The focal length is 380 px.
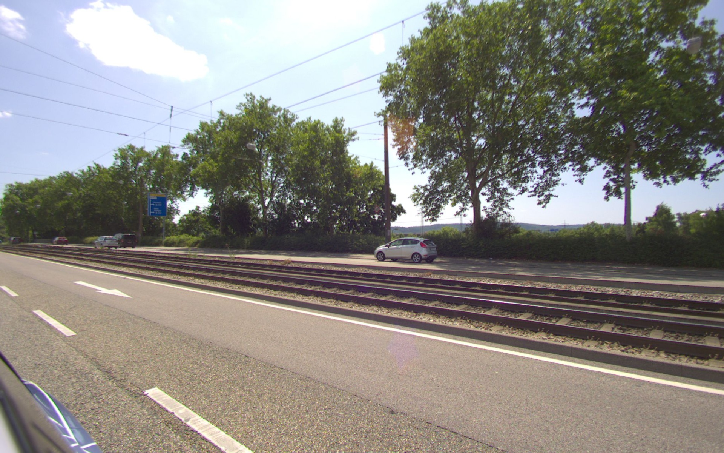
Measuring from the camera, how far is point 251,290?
34.7 ft

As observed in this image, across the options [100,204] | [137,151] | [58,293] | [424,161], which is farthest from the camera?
[137,151]

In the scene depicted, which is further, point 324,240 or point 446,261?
point 324,240

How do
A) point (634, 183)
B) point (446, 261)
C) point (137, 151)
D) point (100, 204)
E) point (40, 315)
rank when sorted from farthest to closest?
point (137, 151), point (100, 204), point (634, 183), point (446, 261), point (40, 315)

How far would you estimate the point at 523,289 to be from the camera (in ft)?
34.4

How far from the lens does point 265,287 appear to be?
10.8 meters

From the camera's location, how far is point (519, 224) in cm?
2654

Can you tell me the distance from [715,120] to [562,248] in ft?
30.4

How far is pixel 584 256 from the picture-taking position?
2155cm

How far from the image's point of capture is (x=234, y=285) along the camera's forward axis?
11.9 metres

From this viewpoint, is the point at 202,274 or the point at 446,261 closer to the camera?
the point at 202,274

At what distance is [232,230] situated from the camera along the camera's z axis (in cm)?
4926

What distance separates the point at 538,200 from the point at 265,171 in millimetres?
39202

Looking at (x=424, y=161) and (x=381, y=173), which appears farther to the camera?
(x=381, y=173)

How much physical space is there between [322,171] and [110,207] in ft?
144

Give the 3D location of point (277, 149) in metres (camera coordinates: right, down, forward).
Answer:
(-8.43, -7.85, 40.32)

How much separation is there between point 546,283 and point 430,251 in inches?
378

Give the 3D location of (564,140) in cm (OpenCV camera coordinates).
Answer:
(1358, -540, 2458)

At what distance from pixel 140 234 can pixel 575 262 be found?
6443 centimetres

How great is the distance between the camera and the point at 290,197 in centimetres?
4350

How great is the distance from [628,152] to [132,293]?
82.0ft

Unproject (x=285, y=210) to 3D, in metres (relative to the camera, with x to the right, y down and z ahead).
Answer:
(-8.02, -1.62, 42.44)

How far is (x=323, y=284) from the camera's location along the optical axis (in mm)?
11478
